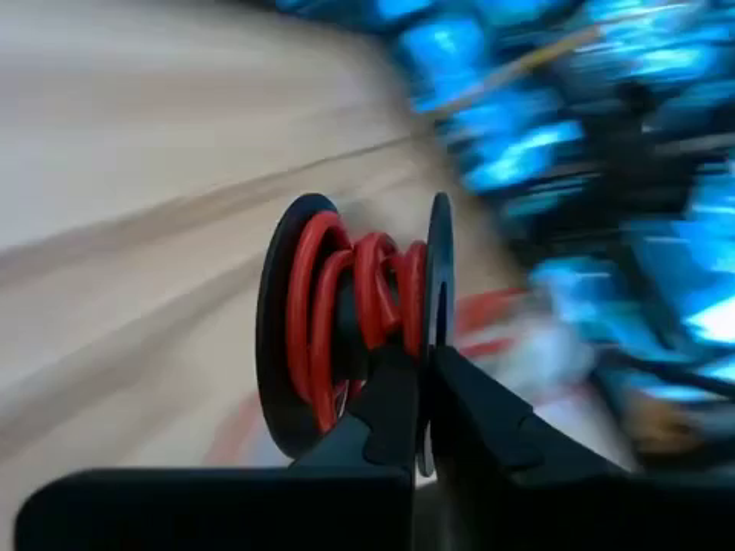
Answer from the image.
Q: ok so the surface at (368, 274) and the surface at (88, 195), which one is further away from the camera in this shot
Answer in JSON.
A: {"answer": "surface at (88, 195)"}
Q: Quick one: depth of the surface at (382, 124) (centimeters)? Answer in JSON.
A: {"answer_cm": 61.7}
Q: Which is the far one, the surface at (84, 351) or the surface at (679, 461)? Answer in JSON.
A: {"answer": "surface at (679, 461)"}
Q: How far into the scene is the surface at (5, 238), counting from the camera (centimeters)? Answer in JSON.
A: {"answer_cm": 18.9}
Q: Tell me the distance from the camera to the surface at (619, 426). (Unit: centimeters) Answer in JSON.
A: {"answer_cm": 73.0}
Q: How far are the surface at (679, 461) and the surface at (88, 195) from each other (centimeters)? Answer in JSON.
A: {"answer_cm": 77.6}
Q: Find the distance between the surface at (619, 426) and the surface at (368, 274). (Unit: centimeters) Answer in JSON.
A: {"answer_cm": 75.9}
